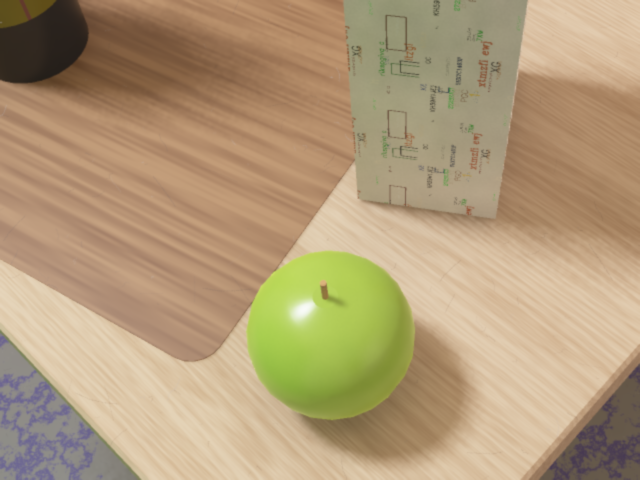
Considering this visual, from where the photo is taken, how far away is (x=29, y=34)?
46.7cm

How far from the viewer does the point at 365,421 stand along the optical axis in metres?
0.380

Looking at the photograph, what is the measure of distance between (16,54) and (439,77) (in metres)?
0.233

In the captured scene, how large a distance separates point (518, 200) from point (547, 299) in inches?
2.05

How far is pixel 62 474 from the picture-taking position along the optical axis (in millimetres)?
1019

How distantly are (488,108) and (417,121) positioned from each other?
0.100ft

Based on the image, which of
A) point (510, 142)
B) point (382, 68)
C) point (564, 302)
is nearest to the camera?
point (382, 68)

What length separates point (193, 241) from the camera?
43.2cm

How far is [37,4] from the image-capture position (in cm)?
45.7

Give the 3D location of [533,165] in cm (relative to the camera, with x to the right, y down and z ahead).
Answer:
(10.0, -3.5, 44.1)

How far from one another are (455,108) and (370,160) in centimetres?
5.4

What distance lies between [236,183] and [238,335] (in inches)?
3.15

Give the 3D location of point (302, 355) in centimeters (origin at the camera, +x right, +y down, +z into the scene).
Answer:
(-0.6, 4.1, 33.9)

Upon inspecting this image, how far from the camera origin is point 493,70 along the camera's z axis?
1.134 ft

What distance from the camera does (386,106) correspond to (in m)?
0.376

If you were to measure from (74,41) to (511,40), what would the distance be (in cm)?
25.5

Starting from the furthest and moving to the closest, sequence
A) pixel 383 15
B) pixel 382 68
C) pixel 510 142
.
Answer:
pixel 510 142
pixel 382 68
pixel 383 15

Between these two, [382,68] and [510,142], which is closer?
[382,68]

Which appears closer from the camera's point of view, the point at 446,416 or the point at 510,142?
the point at 446,416

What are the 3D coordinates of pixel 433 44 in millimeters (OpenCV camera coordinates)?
(41, -71, 341)

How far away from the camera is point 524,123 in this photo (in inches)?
17.91

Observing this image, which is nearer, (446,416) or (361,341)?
(361,341)

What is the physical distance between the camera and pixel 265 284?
0.362 meters
